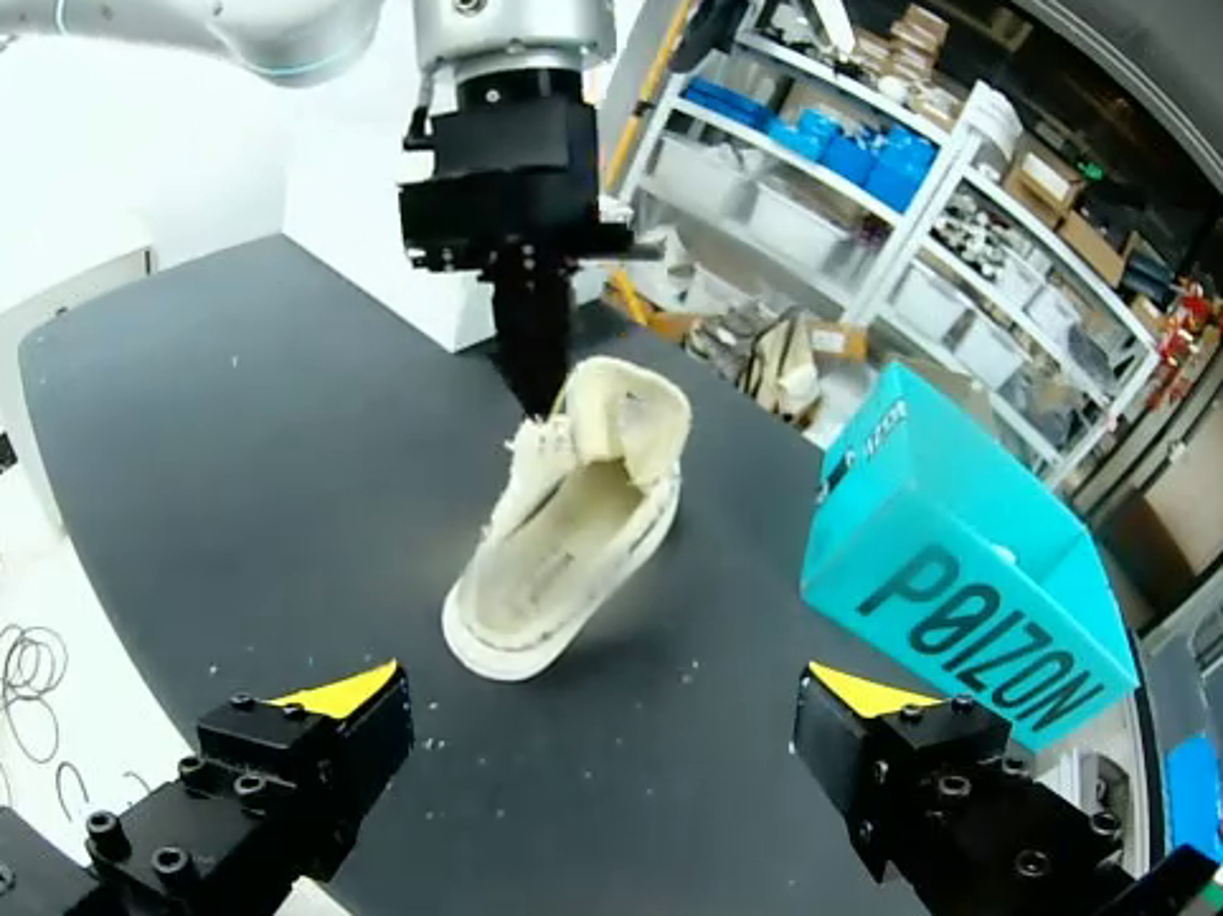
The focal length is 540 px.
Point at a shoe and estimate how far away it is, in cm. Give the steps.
Position in the image: (559, 534)
Opposite edges: (508, 681), (641, 368)
Apparent size = sqrt((641 - 508)**2 + (681 - 368)**2) = 340 px
Real size ~ 21.8 cm
Distance = focal length * real size / apparent size = 540 * 21.8 / 340 = 34.6 cm
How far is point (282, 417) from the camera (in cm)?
38.8
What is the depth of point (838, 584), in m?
0.436
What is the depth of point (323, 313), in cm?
49.8
